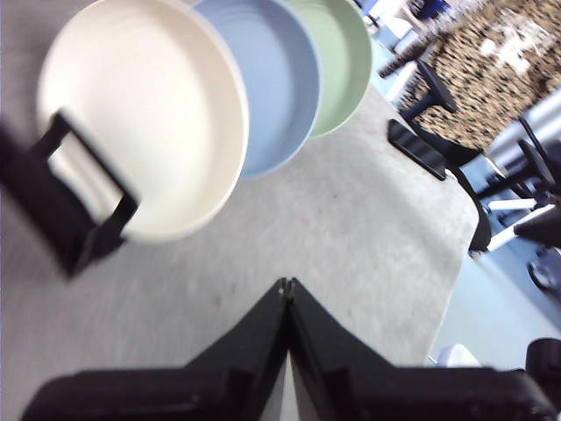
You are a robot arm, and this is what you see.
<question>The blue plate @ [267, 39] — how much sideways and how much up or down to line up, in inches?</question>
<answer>left 0.8, up 3.6</answer>
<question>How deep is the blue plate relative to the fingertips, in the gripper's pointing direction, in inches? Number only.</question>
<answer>13.3</answer>
